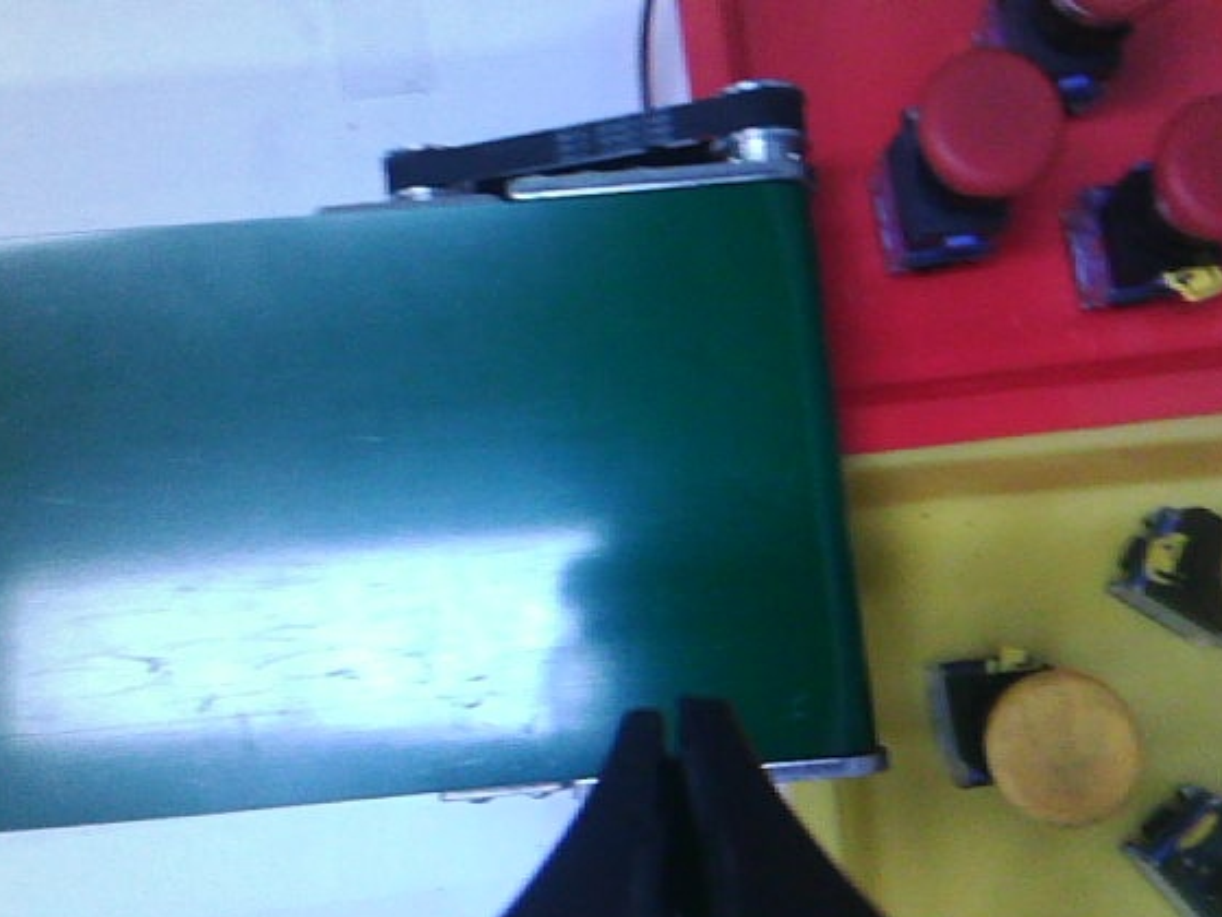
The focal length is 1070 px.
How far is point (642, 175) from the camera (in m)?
0.282
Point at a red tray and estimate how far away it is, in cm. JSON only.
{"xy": [976, 350], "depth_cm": 35.0}
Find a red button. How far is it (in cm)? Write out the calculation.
Location: (991, 110)
Opposite edges: (978, 194), (1002, 50)
Size in the image = √((1002 − 978)² + (194 − 50)²) = 146 px
Physical size ≈ 3.7 cm
Distance = focal length × physical size / size in the image = 1070 × 3.7 / 146 = 27.1 cm
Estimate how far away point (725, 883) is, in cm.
7.9
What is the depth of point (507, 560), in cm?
27.3
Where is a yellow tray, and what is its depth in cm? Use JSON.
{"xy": [987, 544], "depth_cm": 34.6}
